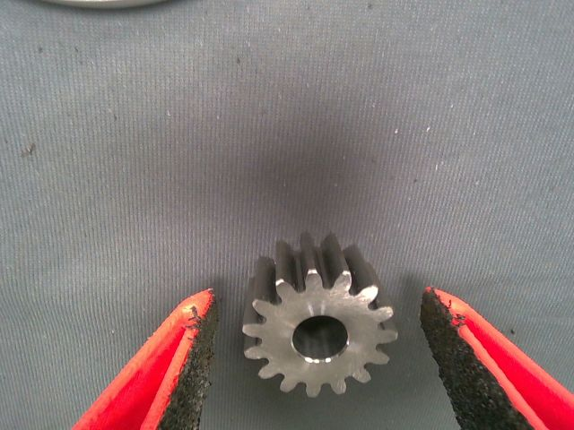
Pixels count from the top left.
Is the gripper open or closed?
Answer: Open
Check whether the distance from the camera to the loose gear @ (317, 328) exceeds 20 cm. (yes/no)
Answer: No.
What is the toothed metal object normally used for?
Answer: It meshes with other toothed parts to pass on turning motion in a machine.
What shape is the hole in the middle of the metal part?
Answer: Round
